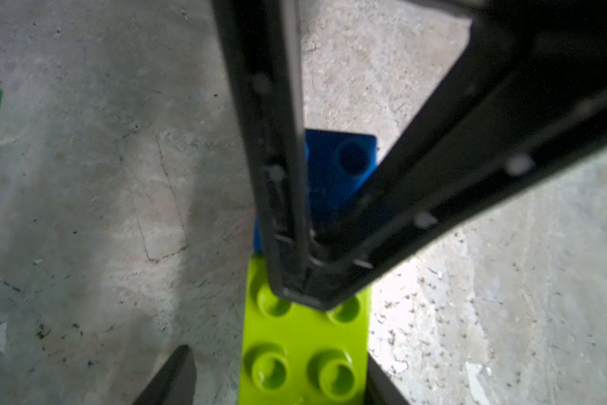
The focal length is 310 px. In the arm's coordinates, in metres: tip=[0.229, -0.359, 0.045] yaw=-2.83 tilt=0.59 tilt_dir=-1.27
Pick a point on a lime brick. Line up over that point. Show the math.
Lime brick: at (299, 380)
Spot straight below the gripper: (270, 355)
Gap right in the image: about 0.007 m
Gap up in the image: about 0.003 m
Image right, in the arm's axes = (cos(yaw), sin(yaw)) = (cos(-2.83), sin(-2.83)) = (-0.952, -0.307)
Image up, in the arm's axes = (-sin(yaw), cos(yaw)) = (0.307, -0.952)
Move = gap right * image right + gap up * image up = 0.007 * (-0.952, -0.307) + 0.003 * (0.307, -0.952) = (-0.006, -0.005) m
New position = tip + move = (0.229, -0.359) + (-0.006, -0.005) = (0.223, -0.364) m
Length of the move = sqrt((-0.006)^2 + (-0.005)^2) = 0.008 m
Lined up to begin with (within 0.02 m)? 0.008 < 0.02, so yes
